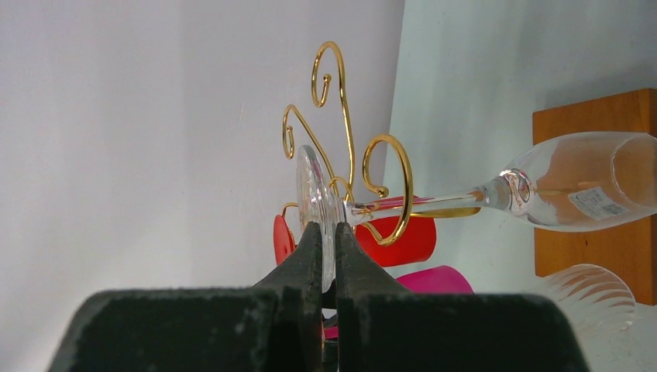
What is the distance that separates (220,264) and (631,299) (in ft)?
2.308

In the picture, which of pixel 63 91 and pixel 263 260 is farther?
pixel 263 260

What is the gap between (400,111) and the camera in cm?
73.6

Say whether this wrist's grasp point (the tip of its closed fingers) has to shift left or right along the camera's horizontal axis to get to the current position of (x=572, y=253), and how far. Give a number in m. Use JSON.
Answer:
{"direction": "right", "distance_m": 0.284}

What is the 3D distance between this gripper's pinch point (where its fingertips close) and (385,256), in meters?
0.225

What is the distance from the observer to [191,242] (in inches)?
28.34

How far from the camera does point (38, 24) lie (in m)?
0.534

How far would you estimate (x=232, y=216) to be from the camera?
0.738 m

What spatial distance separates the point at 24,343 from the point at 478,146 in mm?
930

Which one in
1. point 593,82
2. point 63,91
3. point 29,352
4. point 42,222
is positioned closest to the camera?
point 593,82

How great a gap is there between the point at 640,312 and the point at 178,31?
2.547ft

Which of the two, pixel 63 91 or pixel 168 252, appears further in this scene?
pixel 168 252

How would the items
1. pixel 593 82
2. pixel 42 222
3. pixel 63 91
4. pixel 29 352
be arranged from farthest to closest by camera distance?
pixel 29 352
pixel 42 222
pixel 63 91
pixel 593 82

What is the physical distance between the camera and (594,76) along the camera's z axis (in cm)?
37.9

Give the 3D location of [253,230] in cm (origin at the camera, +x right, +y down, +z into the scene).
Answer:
(-17.8, 10.1, 76.5)

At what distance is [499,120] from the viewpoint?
0.499 metres

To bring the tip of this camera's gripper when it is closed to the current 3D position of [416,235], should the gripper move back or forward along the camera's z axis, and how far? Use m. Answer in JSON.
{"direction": "forward", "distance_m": 0.215}

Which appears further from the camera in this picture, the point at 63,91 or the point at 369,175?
the point at 369,175

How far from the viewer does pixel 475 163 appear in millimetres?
545

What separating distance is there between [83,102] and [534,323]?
28.87 inches

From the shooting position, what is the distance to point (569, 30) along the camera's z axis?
404mm

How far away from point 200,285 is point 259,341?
80.6cm

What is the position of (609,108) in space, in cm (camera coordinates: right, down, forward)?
(29.4, -8.2, 34.9)

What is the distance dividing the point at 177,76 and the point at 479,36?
0.536m

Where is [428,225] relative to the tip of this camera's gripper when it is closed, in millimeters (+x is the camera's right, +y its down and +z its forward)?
(109, 25, 221)

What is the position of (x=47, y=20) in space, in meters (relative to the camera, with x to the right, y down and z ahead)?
(-0.461, -0.269, 0.536)

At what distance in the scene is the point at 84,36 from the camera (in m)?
0.558
